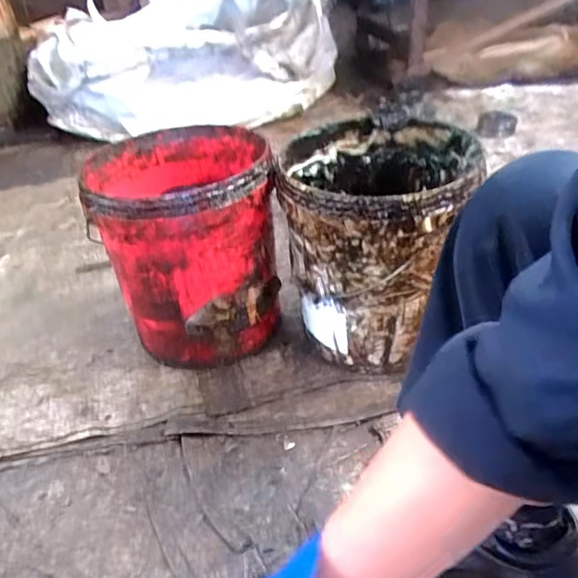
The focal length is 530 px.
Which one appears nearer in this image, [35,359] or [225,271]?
[225,271]

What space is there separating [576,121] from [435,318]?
1.343 m

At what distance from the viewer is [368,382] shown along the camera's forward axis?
2.811 feet

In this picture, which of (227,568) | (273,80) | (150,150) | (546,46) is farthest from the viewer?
(546,46)

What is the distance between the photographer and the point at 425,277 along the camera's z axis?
2.467 ft

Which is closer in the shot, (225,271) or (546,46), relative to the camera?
(225,271)

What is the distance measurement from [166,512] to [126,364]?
0.985 ft

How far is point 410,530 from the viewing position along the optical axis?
0.323 m

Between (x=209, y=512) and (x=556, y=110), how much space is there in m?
1.484

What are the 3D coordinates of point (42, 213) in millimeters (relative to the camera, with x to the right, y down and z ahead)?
(-689, -211, 1469)

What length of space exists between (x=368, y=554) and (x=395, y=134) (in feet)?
2.313

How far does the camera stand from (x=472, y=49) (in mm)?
1818

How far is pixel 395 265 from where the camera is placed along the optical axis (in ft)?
2.393

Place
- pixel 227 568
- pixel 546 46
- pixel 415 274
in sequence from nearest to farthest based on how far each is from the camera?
pixel 227 568
pixel 415 274
pixel 546 46

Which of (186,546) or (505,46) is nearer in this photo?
(186,546)

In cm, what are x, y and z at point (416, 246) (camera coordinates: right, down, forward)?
(17.2, -5.8, 71.0)

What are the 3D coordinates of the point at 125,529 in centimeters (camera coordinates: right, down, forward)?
(-21.5, 31.5, 69.0)

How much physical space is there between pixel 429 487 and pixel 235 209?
519 millimetres

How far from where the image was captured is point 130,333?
3.289 feet

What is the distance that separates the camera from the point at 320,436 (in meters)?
0.777

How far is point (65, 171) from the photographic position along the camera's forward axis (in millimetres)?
1794

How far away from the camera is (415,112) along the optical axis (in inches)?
64.72

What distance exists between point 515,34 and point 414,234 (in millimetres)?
1574
